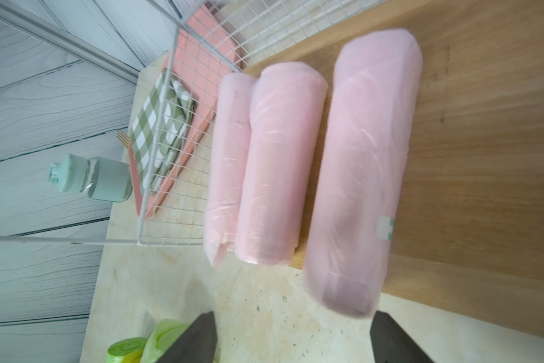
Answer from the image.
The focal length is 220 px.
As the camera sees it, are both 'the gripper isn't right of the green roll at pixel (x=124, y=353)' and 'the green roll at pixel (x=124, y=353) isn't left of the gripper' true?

No.

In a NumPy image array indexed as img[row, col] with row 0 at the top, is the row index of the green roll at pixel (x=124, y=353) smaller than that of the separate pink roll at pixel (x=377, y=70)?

No.

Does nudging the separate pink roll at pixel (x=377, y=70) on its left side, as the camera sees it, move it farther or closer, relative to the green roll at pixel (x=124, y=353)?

Farther.

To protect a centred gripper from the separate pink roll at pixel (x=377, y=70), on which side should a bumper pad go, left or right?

Right.

